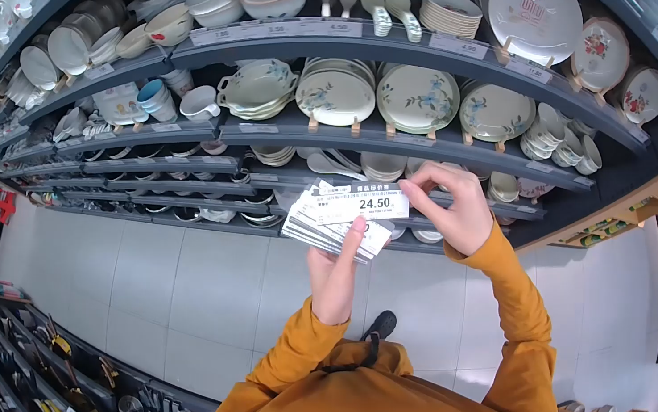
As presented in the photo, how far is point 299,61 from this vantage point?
0.698 metres

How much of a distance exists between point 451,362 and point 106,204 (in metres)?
2.521

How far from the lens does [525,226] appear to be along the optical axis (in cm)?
120.0

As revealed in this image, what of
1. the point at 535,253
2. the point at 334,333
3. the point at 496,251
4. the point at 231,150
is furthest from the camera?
the point at 535,253

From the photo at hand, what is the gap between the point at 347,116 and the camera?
0.632 m

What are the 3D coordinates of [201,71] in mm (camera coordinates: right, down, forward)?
(-422, -469, 779)

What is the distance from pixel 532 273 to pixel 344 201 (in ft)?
6.387

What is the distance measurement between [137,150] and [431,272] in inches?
64.61

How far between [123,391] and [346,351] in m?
1.683

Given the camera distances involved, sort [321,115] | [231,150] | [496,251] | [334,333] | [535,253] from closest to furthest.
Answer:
[496,251] < [334,333] < [321,115] < [231,150] < [535,253]

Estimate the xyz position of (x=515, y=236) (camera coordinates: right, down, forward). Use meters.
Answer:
(1.023, 0.141, 1.242)

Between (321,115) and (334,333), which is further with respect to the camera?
(321,115)

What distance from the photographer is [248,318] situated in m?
1.483

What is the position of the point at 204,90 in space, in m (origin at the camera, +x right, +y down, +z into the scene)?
(-0.341, -0.333, 0.663)

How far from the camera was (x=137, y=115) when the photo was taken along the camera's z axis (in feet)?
2.242

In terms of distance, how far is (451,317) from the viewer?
1403 mm

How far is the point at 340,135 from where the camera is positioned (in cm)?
68.4

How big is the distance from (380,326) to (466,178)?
1316 mm

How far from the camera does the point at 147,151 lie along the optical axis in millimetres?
906

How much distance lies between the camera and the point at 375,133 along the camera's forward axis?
0.665 metres

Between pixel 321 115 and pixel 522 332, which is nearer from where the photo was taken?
pixel 522 332

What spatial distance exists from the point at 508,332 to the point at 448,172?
0.906 ft

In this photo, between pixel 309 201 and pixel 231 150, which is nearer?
pixel 309 201
